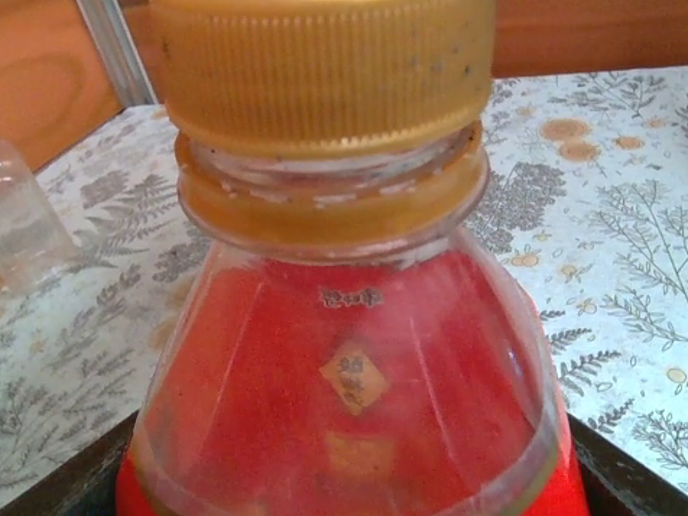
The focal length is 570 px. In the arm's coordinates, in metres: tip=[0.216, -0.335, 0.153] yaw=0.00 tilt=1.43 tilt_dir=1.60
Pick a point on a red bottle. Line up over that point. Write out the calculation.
Red bottle: pixel (353, 422)
Where the gripper would land: below the picture
Gap right in the picture ≈ 0.007 m
Gap up in the picture ≈ -0.020 m (measured parallel to the ground, though from here the point appears above the landing spot)
Picture right, in the arm's axes = (cos(yaw), sin(yaw)) = (cos(0.00), sin(0.00)) = (1.000, 0.000)
Picture up, in the arm's axes = (-sin(yaw), cos(yaw)) = (0.000, 1.000)
Move = gap right × picture right + gap up × picture up = 0.007 × (1.000, 0.000) + (-0.020) × (0.000, 1.000) = (0.007, -0.020) m
Goal = tip + move = (0.216, -0.335) + (0.007, -0.020) = (0.223, -0.355) m
Length of the move = √(0.007² + (-0.020)²) = 0.021 m
Lined up already (within 0.02 m)? 0.021 ≥ 0.02, so no
